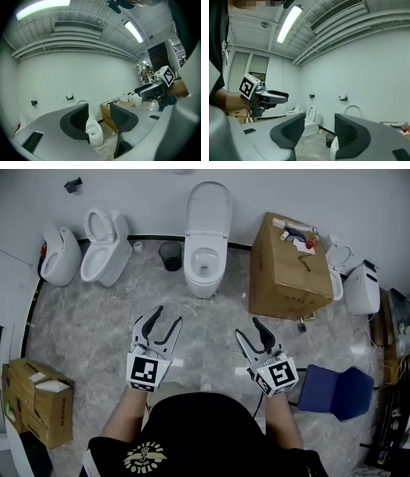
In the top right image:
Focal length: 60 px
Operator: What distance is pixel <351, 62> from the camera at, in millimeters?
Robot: 1182mm
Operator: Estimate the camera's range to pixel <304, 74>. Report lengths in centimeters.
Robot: 282.7cm
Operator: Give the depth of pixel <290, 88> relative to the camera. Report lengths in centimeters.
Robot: 281.2cm
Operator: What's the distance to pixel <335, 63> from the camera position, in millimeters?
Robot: 1546mm
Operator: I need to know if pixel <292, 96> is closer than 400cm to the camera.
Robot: Yes
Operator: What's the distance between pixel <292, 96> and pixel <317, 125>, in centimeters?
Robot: 175.4cm
